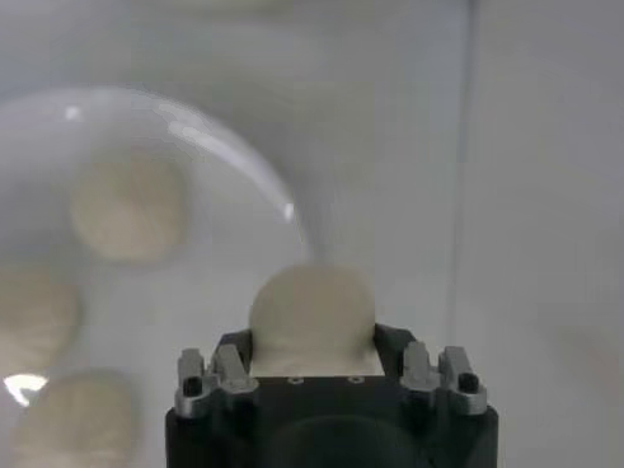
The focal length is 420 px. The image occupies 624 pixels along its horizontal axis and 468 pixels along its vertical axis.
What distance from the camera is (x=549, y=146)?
1.190 ft

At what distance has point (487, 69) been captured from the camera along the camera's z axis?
44.5 centimetres

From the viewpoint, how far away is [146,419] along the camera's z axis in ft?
1.055

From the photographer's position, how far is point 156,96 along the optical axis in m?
0.307

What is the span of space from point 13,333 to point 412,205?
1.157 feet

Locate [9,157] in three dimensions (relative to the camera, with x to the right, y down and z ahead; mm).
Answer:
(-209, -53, 281)

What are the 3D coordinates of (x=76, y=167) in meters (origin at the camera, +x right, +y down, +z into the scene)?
(-0.172, -0.049, 0.300)

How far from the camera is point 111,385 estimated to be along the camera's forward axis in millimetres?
312

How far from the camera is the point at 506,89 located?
1.358 ft

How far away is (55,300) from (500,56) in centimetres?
45.8

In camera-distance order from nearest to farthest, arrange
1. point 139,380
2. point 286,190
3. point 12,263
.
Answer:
point 12,263, point 139,380, point 286,190

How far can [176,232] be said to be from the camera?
0.329 m

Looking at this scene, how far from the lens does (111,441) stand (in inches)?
12.26

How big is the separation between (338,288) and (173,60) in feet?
0.779

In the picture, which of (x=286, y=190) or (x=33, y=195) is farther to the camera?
(x=286, y=190)

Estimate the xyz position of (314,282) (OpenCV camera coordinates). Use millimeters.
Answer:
(1, 27, 229)

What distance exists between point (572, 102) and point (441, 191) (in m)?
0.134

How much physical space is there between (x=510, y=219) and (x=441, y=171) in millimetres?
84

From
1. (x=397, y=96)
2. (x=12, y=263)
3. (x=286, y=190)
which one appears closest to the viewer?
(x=12, y=263)

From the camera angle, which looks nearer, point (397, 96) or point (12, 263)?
point (12, 263)

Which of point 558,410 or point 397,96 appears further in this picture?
point 397,96

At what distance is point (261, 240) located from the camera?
34.9 cm

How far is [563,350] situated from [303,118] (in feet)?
0.934
